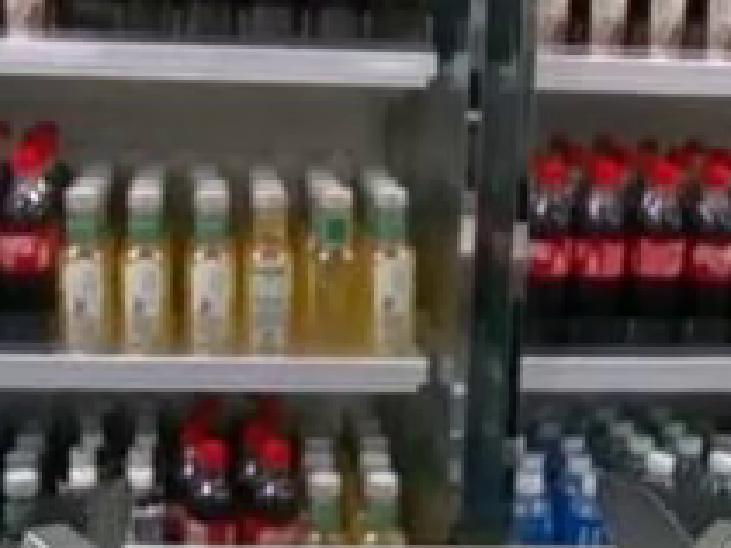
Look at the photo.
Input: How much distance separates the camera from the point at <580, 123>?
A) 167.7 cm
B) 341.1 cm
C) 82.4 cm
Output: A)
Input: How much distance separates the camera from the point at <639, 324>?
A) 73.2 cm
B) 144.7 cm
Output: B)
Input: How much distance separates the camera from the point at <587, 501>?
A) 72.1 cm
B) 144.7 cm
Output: B)
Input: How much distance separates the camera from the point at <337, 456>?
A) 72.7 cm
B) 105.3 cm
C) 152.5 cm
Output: C)
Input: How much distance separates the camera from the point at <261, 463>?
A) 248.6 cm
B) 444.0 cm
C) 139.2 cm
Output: C)
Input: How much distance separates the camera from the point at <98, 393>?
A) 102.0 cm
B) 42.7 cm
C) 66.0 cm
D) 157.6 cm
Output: D)
